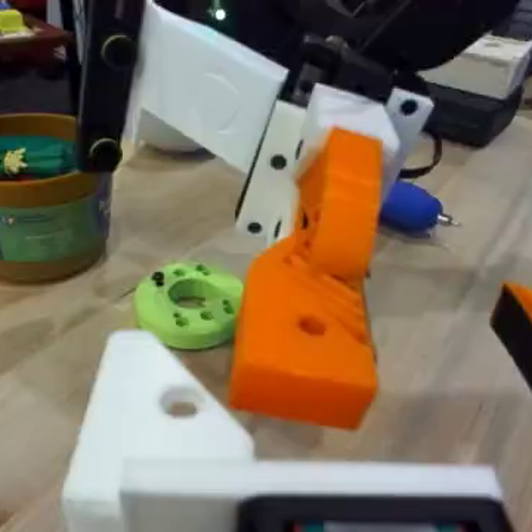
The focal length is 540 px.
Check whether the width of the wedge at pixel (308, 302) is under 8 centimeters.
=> yes
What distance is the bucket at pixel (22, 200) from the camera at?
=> I'd say 39.1 centimeters.
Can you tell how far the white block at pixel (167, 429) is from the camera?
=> Roughly 12.6 centimeters from the viewpoint.
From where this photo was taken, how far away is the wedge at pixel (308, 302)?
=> Approximately 16.4 centimeters.
